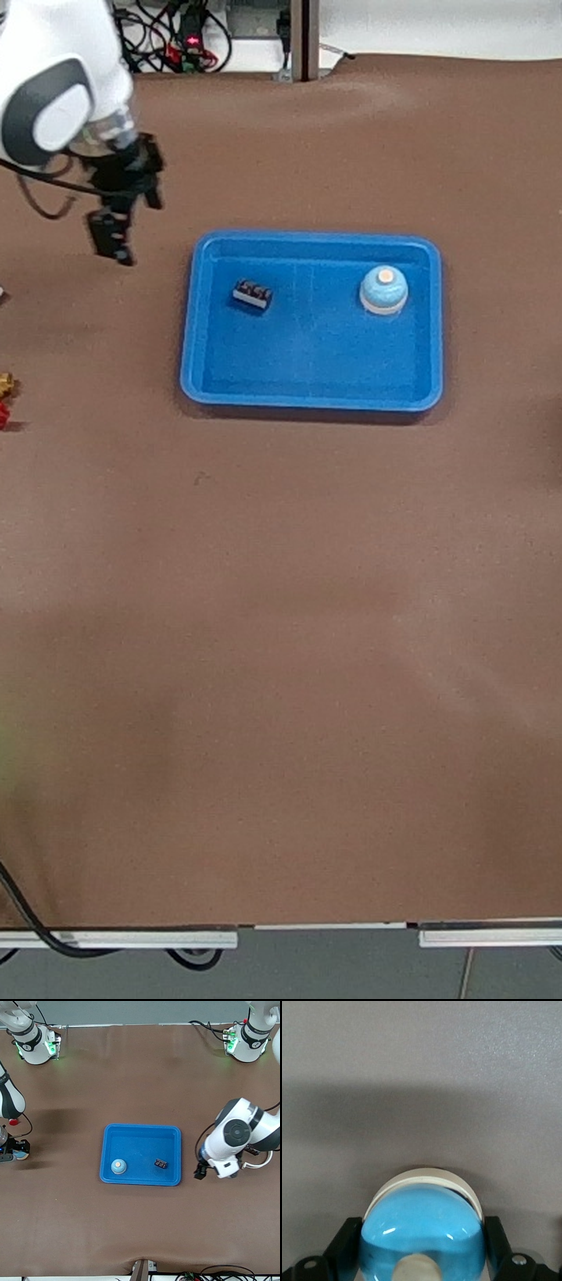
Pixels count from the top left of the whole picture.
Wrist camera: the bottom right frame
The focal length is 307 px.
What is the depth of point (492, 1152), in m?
0.16
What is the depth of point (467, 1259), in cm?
12.2
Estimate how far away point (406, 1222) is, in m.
0.12
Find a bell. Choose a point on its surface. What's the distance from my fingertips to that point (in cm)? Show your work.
Where the fingertips would meet: at (422, 1230), depth ≈ 16.4 cm
Bell: at (421, 1236), depth ≈ 11.9 cm
Ahead = object depth − fingertip depth = 11.9 − 16.4 = -4.5 cm
Right of the fingertips ≈ 0.3 cm
Down from the fingertips ≈ -1.4 cm
Distance = √(ahead² + right² + down²) = √((-4.5)² + 0.3² + (-1.4)²) = 4.7 cm
